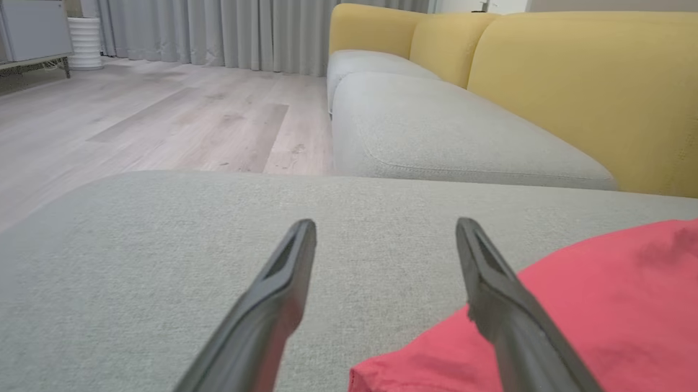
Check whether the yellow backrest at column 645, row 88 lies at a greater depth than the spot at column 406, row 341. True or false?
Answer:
true
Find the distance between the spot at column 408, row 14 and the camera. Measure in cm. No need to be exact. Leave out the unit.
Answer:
263
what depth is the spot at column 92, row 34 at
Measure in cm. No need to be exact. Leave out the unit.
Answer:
267
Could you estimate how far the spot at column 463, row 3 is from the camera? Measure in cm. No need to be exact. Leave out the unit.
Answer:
248
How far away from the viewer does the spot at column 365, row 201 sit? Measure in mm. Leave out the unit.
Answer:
381
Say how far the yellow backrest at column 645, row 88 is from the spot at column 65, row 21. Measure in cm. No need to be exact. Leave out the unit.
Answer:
302
